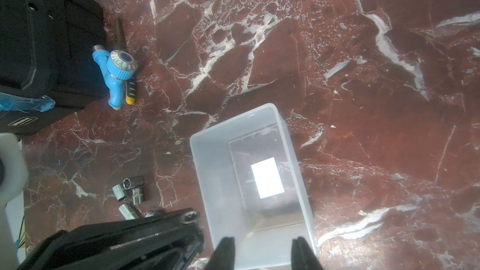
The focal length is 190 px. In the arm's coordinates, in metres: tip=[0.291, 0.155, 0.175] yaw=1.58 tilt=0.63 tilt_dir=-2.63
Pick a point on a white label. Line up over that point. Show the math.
White label: at (265, 169)
Going straight down, the gripper lands at: (304, 190)
Offset right in the picture ~ -0.054 m
Offset up in the picture ~ 0.022 m
Picture right, in the arm's axes = (cos(yaw), sin(yaw)) = (cos(1.58), sin(1.58)) = (-0.009, 1.000)
Picture up, in the arm's axes = (-sin(yaw), cos(yaw)) = (-1.000, -0.009)
Move = offset right * picture right + offset up * picture up = -0.054 * (-0.009, 1.000) + 0.022 * (-1.000, -0.009) = (-0.022, -0.054) m
Target = tip + move = (0.291, 0.155) + (-0.022, -0.054) = (0.269, 0.101) m
Length of the move = sqrt((-0.022)**2 + (-0.054)**2) = 0.058 m
Lined up before moving (within 0.02 m)? 0.058 >= 0.02, so no
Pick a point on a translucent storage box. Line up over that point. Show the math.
Translucent storage box: at (250, 179)
Going straight down, the gripper lands at: (304, 190)
Offset right in the picture ~ -0.077 m
Offset up in the picture ~ 0.009 m
Picture right, in the arm's axes = (cos(yaw), sin(yaw)) = (cos(1.58), sin(1.58)) = (-0.009, 1.000)
Picture up, in the arm's axes = (-sin(yaw), cos(yaw)) = (-1.000, -0.009)
Move = offset right * picture right + offset up * picture up = -0.077 * (-0.009, 1.000) + 0.009 * (-1.000, -0.009) = (-0.008, -0.077) m
Target = tip + move = (0.291, 0.155) + (-0.008, -0.077) = (0.283, 0.078) m
Length of the move = sqrt((-0.008)**2 + (-0.077)**2) = 0.077 m
Lined up before moving (within 0.02 m)? 0.077 >= 0.02, so no
